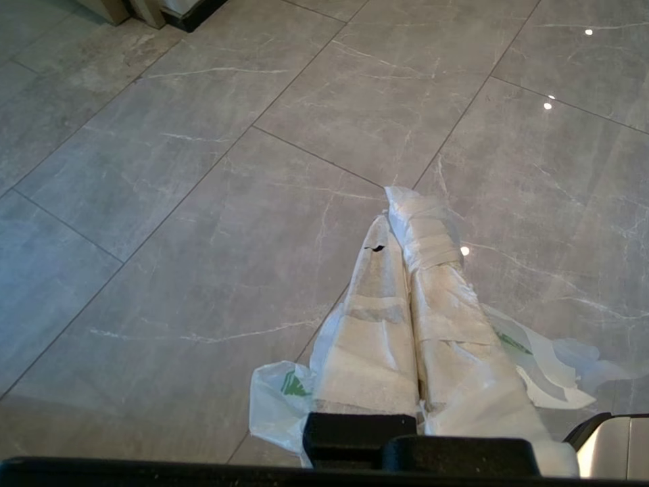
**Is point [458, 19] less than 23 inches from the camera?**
no

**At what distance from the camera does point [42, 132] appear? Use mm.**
1108 millimeters

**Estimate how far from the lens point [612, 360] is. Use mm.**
683 millimeters

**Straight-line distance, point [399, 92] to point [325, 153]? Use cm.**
24.5 centimeters

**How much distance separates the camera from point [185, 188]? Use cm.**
97.0 centimeters

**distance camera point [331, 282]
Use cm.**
81.8 centimeters

